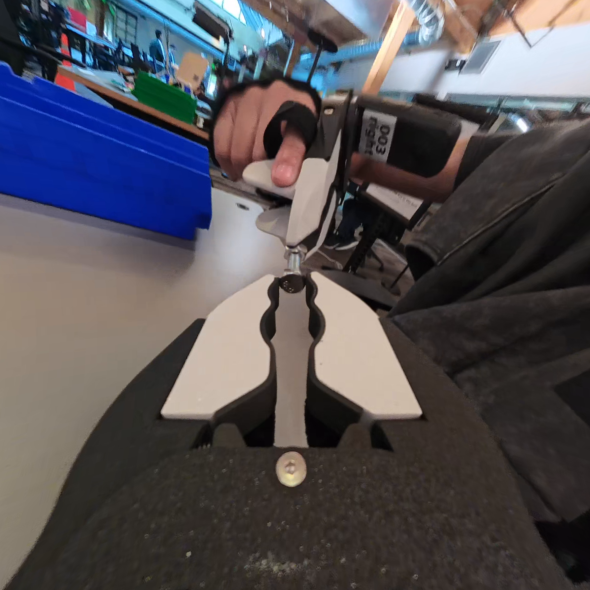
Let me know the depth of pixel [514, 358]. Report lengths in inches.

9.9in

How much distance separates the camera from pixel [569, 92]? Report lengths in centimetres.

266.1cm

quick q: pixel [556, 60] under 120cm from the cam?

no

